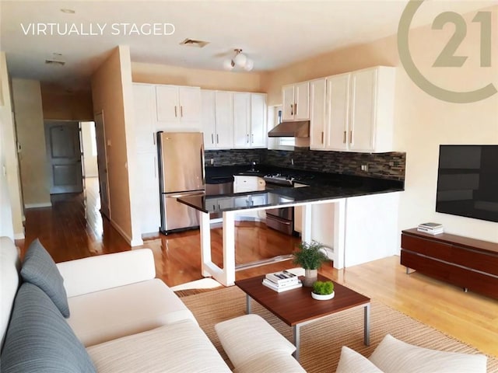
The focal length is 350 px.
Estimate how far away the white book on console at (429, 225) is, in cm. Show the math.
Edge pixels: (418, 226), (442, 226)
Physical size: about 25.1 cm
Size in pixels = 442 - 418 = 24 px
Depth = focal length * physical size / size in pixels = 350 * 25.1 / 24 = 366.0 cm
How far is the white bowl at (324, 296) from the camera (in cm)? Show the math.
Edge pixels: (311, 296), (334, 295)
Physical size: about 15.6 cm
Size in pixels = sqrt((334 - 311)^2 + (296 - 295)^2) = 23 px
Depth = focal length * physical size / size in pixels = 350 * 15.6 / 23 = 237.4 cm
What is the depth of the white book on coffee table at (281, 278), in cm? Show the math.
Edge pixels: (267, 279), (296, 275)
Physical size: about 21.3 cm
Size in pixels = sqrt((296 - 267)^2 + (279 - 275)^2) = 29 px
Depth = focal length * physical size / size in pixels = 350 * 21.3 / 29 = 257.1 cm
